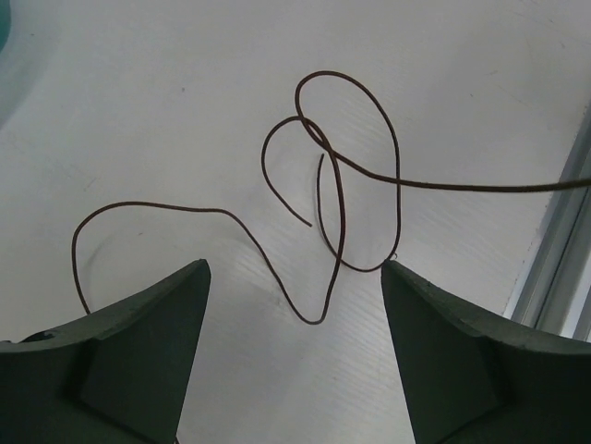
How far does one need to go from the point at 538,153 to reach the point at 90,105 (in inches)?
12.55

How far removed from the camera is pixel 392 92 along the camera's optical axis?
264mm

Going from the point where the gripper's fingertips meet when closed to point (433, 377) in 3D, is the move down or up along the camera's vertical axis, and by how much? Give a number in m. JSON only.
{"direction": "down", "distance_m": 0.022}

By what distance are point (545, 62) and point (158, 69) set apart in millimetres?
300

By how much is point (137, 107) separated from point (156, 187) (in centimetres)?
5.6

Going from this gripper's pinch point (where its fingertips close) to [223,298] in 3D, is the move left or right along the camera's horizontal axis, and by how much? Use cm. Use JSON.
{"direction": "left", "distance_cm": 4.2}

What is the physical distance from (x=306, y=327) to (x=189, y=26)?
22.0 centimetres

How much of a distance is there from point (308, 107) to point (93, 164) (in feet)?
0.47

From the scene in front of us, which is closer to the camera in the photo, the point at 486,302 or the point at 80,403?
the point at 80,403

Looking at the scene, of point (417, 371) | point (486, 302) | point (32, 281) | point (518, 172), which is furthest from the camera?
point (518, 172)

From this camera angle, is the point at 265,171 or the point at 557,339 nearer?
the point at 557,339

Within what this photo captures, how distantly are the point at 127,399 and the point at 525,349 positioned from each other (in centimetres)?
8.2

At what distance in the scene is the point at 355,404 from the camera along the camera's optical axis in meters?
0.21

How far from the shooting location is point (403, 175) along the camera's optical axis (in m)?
0.25

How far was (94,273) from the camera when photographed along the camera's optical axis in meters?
0.21

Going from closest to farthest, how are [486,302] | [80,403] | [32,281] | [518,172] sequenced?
[80,403]
[32,281]
[486,302]
[518,172]

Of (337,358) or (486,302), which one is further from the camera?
(486,302)

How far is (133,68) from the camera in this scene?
240 millimetres

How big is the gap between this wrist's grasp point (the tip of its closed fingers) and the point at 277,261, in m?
0.08

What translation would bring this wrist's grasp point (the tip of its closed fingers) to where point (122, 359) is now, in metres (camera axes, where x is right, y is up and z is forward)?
(-0.037, -0.012, -0.071)

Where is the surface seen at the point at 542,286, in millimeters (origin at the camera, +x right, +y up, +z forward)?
(172, -41, 251)

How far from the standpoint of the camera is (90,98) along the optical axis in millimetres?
231

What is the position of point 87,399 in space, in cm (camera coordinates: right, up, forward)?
(-3.9, -3.1, 6.6)

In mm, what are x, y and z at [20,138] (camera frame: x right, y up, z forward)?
(-170, 55, 220)

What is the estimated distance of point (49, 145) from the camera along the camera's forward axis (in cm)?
22.1

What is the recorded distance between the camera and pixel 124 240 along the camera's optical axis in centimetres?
21.6

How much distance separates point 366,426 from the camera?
21.3 centimetres
